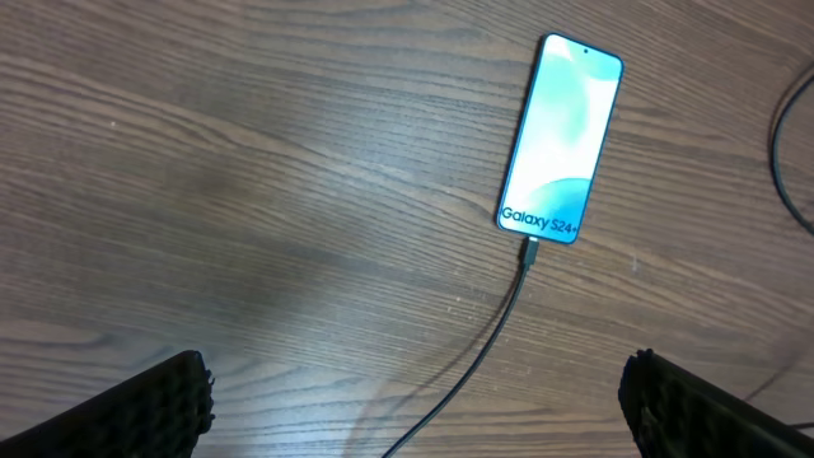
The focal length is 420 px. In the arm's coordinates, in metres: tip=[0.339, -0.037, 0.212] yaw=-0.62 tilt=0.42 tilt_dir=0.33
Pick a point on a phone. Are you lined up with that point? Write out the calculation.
Phone: pixel (578, 74)
Where the gripper would land: (332, 240)
Offset right in the picture: about 0.188 m
Offset up in the picture: about 0.128 m
Picture right, in the arm's axes = (cos(yaw), sin(yaw)) = (cos(-0.62), sin(-0.62)) = (0.814, -0.581)
Picture up, in the arm's axes = (-sin(yaw), cos(yaw)) = (0.581, 0.814)
Move = offset right * picture right + offset up * picture up = 0.188 * (0.814, -0.581) + 0.128 * (0.581, 0.814) = (0.227, -0.005) m
Goal = tip + move = (0.339, -0.037) + (0.227, -0.005) = (0.566, -0.042) m
Distance to move = sqrt(0.227^2 + (-0.005)^2) = 0.227 m
Lined up (within 0.02 m)? 0.227 >= 0.02, so no
